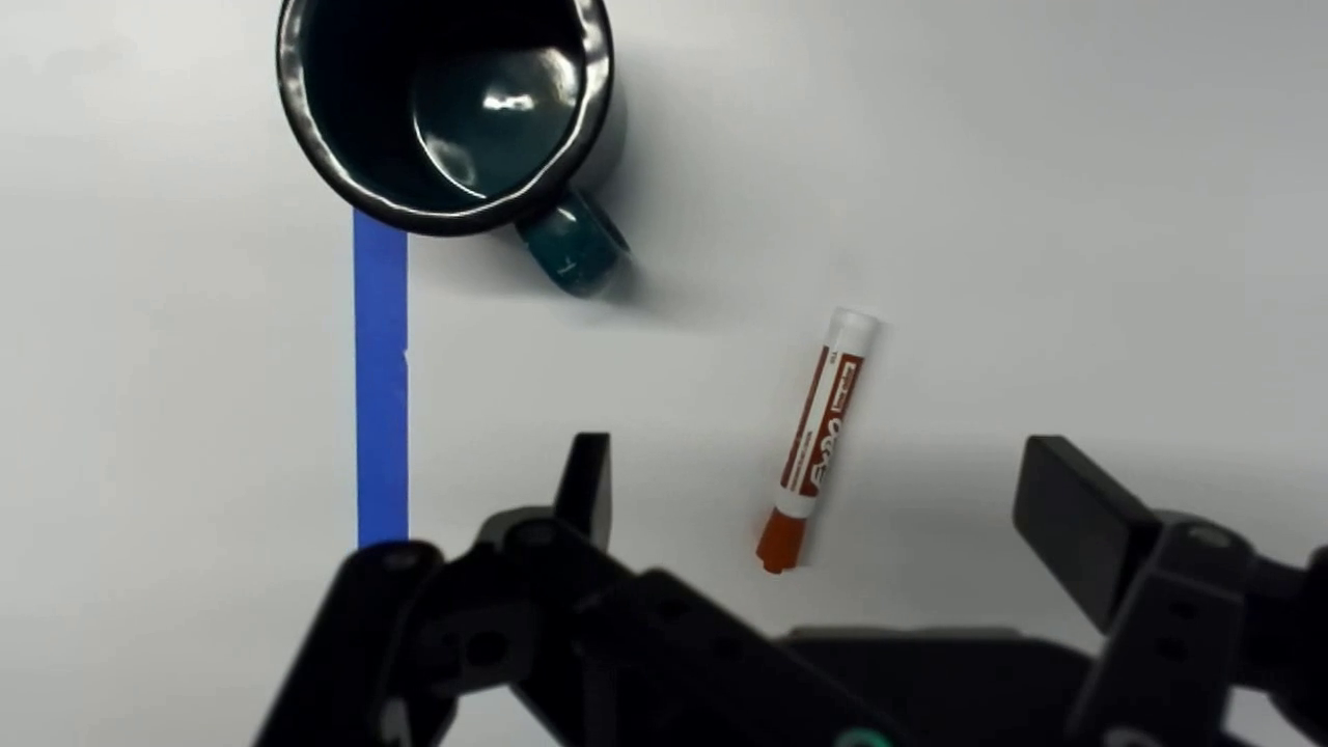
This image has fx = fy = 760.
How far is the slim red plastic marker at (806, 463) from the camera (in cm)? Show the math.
True size ~ 12.4 cm
Endpoints: (770, 573), (858, 312)
Size in the image = sqrt((858 - 770)**2 + (573 - 312)**2) = 275 px
Depth = focal length * true size / size in the image = 760 * 12.4 / 275 = 34.3 cm
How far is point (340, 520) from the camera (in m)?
0.358
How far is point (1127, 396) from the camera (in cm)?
33.5
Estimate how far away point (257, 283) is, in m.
0.340
